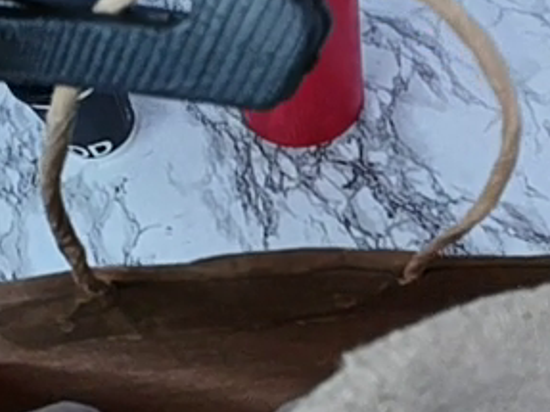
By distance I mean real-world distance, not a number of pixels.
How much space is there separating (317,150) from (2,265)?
27.3cm

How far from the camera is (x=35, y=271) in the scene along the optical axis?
1.686ft

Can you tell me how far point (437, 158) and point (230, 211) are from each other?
16.8 centimetres

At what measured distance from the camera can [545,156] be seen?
503 millimetres

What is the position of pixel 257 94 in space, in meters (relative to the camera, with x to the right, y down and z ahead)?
(-0.002, -0.014, 0.084)

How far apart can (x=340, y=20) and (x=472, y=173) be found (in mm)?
164

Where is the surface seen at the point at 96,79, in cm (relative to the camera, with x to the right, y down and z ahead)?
(-2.4, -1.7, 8.5)

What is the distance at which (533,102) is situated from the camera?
0.529 meters

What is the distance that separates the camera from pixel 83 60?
3.28 inches

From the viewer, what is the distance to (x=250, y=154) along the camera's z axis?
534mm

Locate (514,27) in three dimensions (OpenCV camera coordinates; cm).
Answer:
(22.2, -16.4, 57.1)

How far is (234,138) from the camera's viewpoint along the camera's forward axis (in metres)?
0.543

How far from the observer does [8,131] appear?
22.89 inches

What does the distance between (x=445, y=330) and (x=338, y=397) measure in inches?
0.43

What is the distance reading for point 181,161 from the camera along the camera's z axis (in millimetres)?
537

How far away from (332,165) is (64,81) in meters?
0.440

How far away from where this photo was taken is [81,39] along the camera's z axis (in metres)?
0.082
